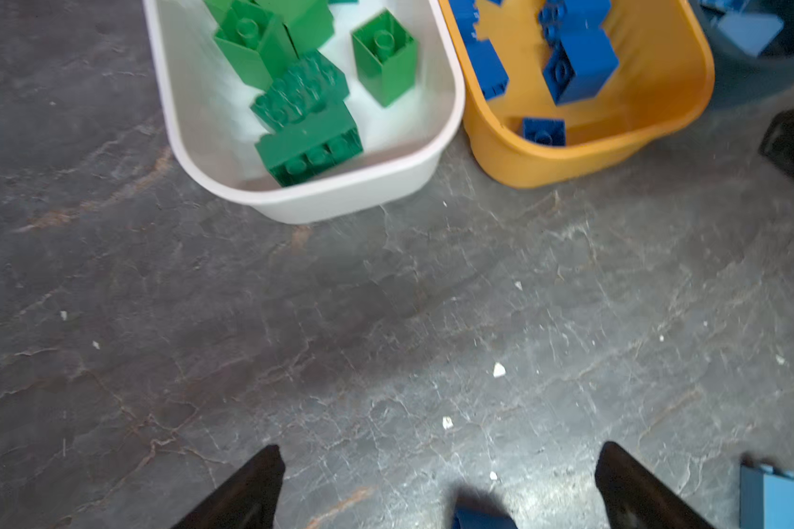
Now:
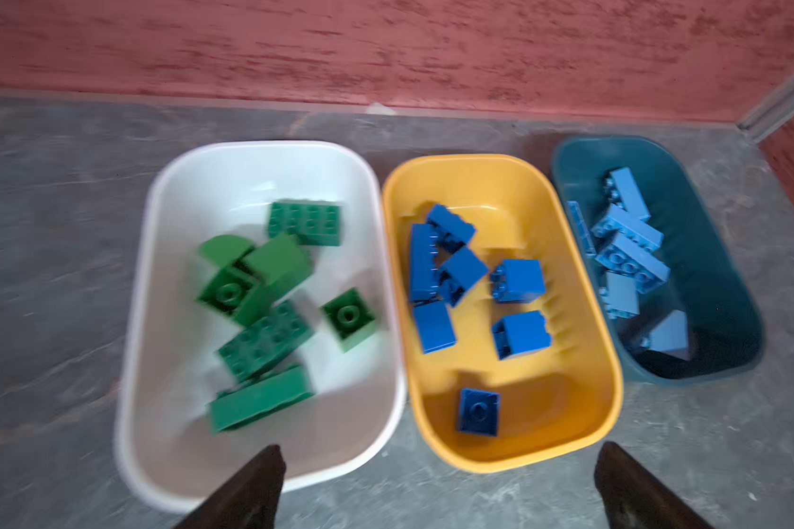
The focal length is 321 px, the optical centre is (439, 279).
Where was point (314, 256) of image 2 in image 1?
[330, 10]
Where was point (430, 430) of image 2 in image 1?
[496, 121]
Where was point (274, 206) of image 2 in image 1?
out of view
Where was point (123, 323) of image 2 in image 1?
[148, 104]
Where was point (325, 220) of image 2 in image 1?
out of view
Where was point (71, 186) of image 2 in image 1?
out of view
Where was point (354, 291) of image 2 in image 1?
[386, 13]
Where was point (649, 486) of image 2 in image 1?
on the gripper
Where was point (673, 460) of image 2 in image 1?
[758, 190]
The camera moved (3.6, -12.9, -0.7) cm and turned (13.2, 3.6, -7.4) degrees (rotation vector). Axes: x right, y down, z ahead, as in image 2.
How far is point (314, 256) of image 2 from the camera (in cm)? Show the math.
Same point in image 1: (330, 10)
Lens distortion: small, but non-square pixels can throw off triangulation
Estimated depth ≈ 30.4 cm
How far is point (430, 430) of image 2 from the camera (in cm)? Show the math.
Same point in image 1: (496, 121)
Lens distortion: small, but non-square pixels can throw off triangulation
Estimated depth ≈ 20.8 cm
